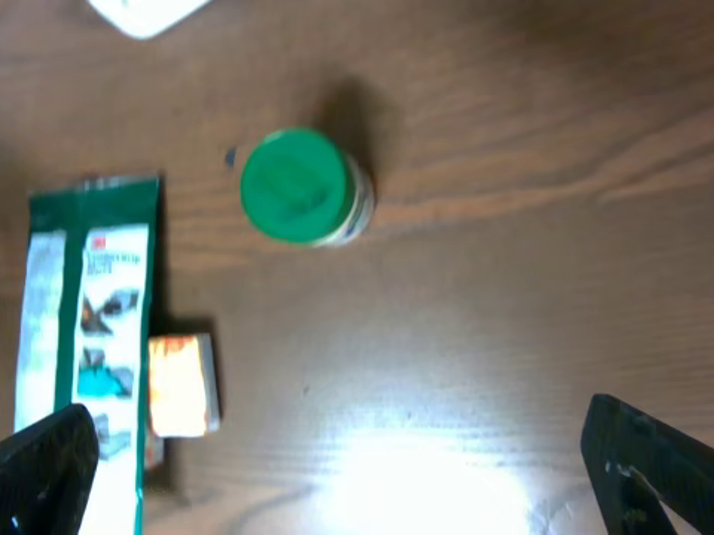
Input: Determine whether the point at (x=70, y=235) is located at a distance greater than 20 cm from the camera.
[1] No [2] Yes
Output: 2
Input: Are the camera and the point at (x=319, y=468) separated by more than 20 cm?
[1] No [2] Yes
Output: 2
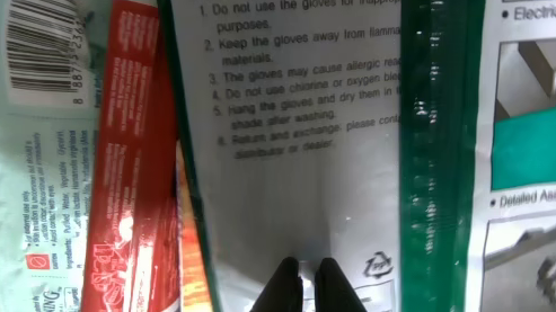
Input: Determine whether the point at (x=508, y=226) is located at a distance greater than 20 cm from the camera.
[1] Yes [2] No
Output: 2
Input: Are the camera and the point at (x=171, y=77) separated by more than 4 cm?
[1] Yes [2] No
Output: 1
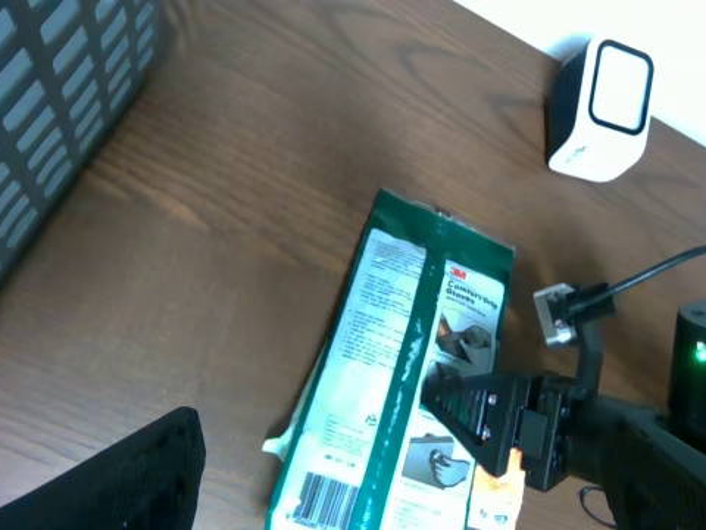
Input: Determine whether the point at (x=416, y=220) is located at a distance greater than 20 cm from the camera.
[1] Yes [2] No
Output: 1
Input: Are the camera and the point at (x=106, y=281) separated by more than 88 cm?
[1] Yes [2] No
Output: 2
